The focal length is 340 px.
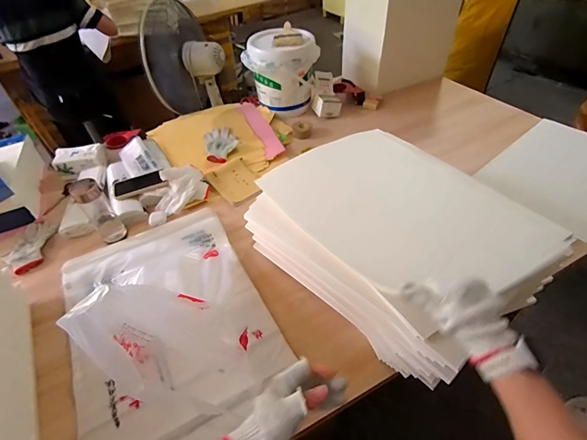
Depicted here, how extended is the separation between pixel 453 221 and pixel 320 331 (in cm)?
35.9

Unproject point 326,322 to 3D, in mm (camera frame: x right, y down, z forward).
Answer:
(72, 222, 723)

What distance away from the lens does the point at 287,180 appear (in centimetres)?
81.7

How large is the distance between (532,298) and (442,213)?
0.271m

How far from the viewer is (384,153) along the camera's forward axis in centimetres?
83.0

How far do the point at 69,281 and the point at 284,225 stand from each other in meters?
0.552

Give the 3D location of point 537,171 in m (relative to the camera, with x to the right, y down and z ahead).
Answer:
(0.734, -0.147, 1.037)

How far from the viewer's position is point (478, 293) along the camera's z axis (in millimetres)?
404

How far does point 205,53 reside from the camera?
52.26 inches

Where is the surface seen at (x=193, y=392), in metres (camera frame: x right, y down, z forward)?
(-0.189, 0.324, 0.617)

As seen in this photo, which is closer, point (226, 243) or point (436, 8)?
point (226, 243)

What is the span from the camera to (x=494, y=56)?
2158 mm

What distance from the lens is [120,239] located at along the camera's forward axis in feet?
3.066

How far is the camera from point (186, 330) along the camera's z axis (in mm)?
701

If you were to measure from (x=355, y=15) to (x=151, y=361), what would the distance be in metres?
1.365

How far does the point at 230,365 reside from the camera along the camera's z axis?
651 millimetres

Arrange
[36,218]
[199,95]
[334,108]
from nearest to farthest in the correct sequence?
[36,218]
[334,108]
[199,95]

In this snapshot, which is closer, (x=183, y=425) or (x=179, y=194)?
(x=183, y=425)

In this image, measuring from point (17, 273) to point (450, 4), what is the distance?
1732mm

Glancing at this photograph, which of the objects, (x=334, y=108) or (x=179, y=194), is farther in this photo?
(x=334, y=108)

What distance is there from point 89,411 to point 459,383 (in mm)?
1159

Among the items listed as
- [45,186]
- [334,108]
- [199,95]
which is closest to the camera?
[45,186]

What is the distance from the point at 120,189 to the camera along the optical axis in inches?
39.81
